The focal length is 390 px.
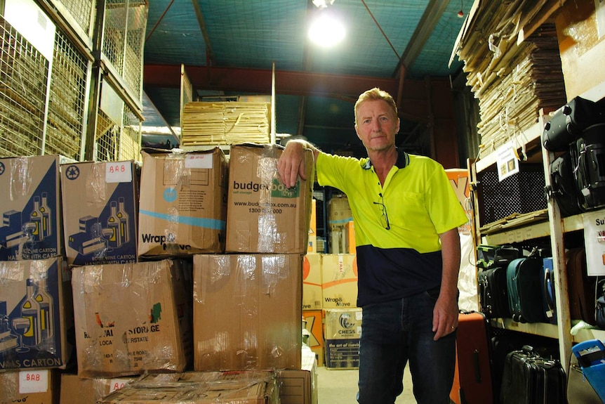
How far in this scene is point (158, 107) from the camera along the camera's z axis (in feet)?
22.7

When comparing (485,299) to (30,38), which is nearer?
(30,38)

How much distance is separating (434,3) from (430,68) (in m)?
1.75

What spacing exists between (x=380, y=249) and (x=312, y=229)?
4.79 m

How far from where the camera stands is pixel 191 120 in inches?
187

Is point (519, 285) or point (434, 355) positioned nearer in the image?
point (434, 355)

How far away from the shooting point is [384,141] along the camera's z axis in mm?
1829

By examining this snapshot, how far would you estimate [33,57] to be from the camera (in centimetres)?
239

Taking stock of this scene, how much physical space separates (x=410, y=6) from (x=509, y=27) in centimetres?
202

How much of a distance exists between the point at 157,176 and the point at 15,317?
36.0 inches

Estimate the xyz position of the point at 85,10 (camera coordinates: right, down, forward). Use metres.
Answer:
(-1.69, -1.49, 3.02)

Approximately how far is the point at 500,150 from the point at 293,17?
9.85 ft

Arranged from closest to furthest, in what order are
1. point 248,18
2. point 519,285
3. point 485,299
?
point 519,285 → point 485,299 → point 248,18

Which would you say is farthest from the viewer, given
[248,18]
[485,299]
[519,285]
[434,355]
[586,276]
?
[248,18]

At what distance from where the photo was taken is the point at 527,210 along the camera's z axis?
133 inches

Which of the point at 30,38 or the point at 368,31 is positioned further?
the point at 368,31

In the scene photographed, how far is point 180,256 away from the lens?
190cm

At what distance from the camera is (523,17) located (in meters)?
2.43

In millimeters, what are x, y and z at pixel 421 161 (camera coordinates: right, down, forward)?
(556, -187, 1814)

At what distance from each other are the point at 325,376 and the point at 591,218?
3.52m

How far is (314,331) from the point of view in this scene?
216 inches

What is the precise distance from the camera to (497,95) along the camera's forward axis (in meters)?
3.07

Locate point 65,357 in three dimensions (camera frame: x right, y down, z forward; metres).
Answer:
(-1.10, 0.73, 1.81)
